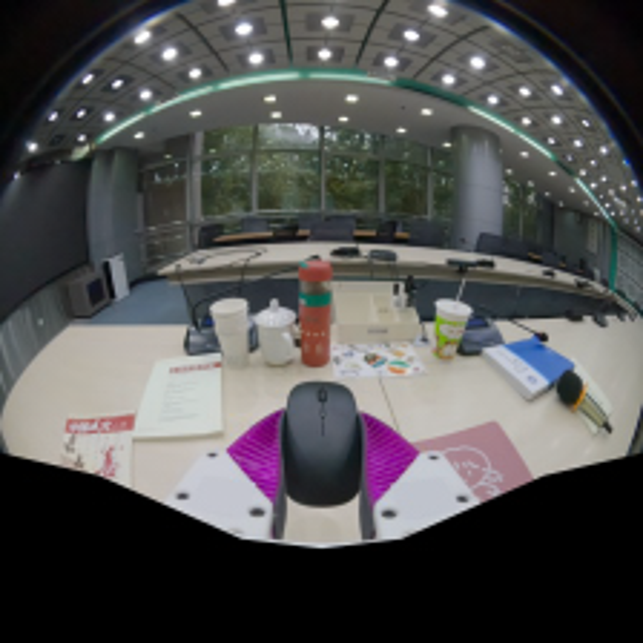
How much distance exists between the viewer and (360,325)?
62.6 centimetres

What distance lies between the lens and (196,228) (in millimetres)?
4439

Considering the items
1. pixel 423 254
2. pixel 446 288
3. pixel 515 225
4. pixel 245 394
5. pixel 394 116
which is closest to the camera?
pixel 245 394

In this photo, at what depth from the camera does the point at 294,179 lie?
4500mm

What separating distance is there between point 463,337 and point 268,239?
2.95 meters

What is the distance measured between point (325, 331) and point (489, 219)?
13.329ft

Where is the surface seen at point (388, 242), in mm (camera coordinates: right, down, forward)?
(819, -955, 2898)

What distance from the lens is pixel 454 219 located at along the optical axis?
366.2 centimetres

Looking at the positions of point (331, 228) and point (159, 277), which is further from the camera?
point (159, 277)

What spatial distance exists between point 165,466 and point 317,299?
41.3cm

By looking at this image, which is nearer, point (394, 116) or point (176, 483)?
point (176, 483)

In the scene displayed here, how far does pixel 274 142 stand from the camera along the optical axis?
403.7cm

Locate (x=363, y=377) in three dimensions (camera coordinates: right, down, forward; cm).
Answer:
(8.6, 11.8, 51.1)

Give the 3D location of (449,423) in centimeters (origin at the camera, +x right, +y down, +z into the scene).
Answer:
(22.5, 18.2, 37.7)

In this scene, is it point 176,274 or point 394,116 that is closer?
point 176,274

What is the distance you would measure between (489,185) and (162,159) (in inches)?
246.15

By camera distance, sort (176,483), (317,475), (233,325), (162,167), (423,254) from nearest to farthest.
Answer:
1. (317,475)
2. (176,483)
3. (233,325)
4. (423,254)
5. (162,167)

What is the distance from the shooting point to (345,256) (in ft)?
5.46

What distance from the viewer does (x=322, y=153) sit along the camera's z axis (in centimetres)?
430.9

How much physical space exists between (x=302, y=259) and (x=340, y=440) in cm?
161.5

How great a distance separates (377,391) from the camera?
469 millimetres

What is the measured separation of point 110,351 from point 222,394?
1.539ft

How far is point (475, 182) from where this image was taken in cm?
300.5
